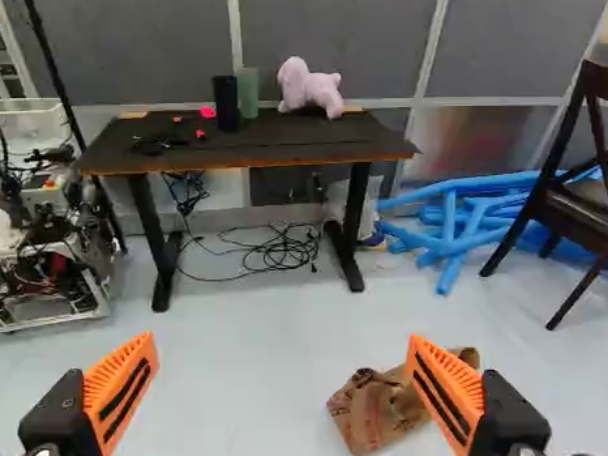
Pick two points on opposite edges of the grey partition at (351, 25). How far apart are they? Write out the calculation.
True span ≈ 74.6 cm
Edge pixels: (241, 20), (429, 29)
Span in the image = √((429 - 241)² + (29 - 20)²) = 188 px
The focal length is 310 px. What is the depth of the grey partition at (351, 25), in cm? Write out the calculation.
Distance from the camera = focal length · true span / span in the image = 310 · 74.6 / 188 = 123.0 cm
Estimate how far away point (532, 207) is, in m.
1.271
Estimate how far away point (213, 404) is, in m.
1.034
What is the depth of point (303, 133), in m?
1.113
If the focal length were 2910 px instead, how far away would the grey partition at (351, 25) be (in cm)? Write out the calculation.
Distance from the camera = focal length · true span / span in the image = 2910 · 74.6 / 188 = 1154.7 cm
